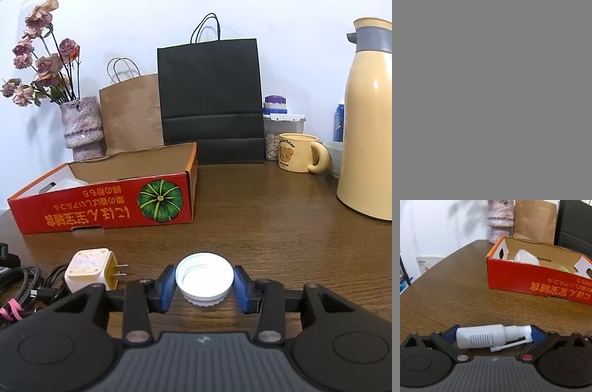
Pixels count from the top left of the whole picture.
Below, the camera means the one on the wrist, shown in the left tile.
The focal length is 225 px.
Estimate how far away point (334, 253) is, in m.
0.22
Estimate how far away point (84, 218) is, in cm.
29.4
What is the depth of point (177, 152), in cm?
47.2
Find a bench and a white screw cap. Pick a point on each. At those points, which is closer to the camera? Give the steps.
Bench: pixel (279, 228), depth ≈ 27.2 cm
White screw cap: pixel (204, 279), depth ≈ 13.6 cm
Compare the depths: 13.6 < 27.2
Closer to the camera: white screw cap
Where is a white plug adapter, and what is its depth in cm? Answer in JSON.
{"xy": [89, 273], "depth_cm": 17.2}
